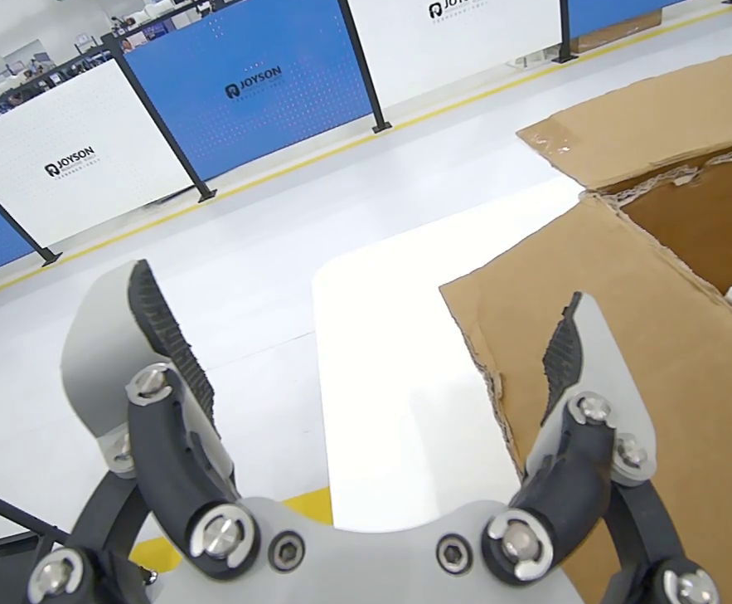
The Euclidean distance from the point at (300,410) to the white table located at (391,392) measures 104.6 centimetres.
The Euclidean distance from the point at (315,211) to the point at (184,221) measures 111.5 centimetres.
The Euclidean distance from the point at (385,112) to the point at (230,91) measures 111.9 centimetres.
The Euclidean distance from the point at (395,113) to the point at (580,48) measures 142.9 centimetres.
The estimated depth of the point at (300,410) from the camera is 136.9 centimetres.
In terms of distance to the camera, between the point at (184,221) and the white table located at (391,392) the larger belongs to the point at (184,221).
